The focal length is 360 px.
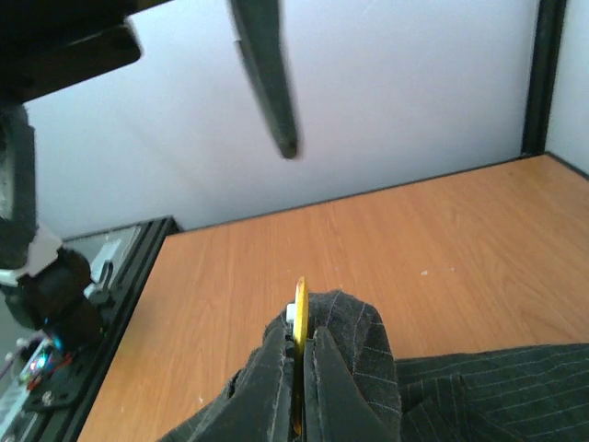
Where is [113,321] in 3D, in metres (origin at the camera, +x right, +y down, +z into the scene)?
(-0.256, 0.146, 0.507)

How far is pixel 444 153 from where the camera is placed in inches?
27.66

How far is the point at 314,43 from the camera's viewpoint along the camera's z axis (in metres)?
0.59

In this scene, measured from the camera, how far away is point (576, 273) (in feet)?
1.35

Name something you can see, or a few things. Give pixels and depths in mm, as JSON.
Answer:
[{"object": "brooch", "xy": [299, 313], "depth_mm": 95}]

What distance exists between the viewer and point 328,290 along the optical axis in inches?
18.87

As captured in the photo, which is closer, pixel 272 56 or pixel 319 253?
pixel 272 56

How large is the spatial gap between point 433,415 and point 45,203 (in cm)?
79.3

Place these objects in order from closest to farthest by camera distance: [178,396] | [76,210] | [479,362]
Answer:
[479,362], [178,396], [76,210]

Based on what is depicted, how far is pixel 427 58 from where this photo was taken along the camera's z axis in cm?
60.7

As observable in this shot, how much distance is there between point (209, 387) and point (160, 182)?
0.45 meters

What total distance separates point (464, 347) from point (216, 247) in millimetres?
409

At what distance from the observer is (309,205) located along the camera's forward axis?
0.68 m

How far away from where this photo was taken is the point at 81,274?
441 mm

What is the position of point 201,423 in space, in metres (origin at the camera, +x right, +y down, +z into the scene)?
(-0.091, 0.199, 0.349)

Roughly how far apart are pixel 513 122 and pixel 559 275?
371 mm

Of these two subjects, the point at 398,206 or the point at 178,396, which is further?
the point at 398,206

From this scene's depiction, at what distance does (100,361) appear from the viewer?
460 mm
